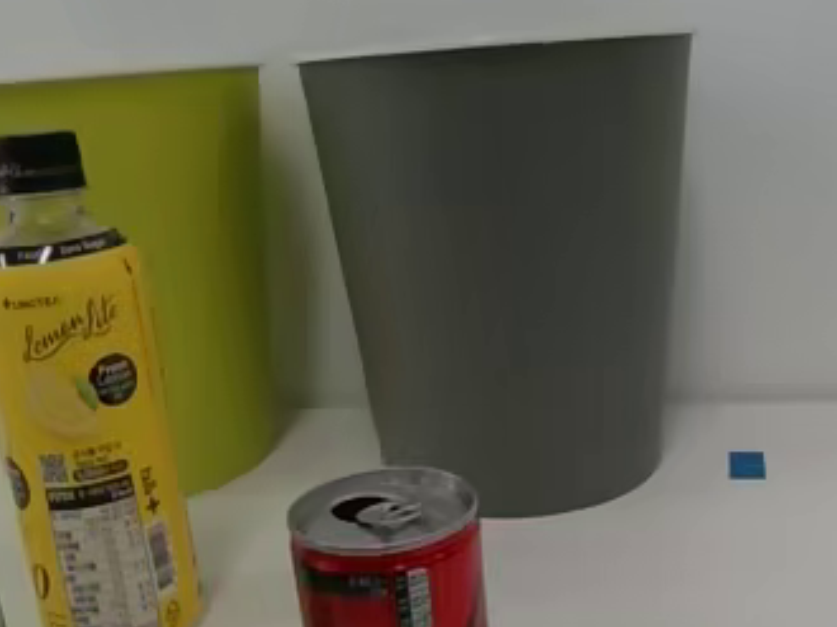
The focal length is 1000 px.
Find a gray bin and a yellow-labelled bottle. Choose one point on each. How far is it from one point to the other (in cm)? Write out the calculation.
Gray bin: at (508, 262), depth ≈ 45.5 cm
Yellow-labelled bottle: at (64, 326), depth ≈ 35.6 cm
Gap across the image ≈ 16.4 cm
Depth gap = 45.5 − 35.6 = 9.9 cm
Distance = √(gap across the image² + depth gap²) = √(16.4² + 9.9²) = 19.2 cm
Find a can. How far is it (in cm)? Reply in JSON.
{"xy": [389, 590], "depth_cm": 25.5}
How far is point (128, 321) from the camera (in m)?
0.371
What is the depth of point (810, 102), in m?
0.586
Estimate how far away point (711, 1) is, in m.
0.575
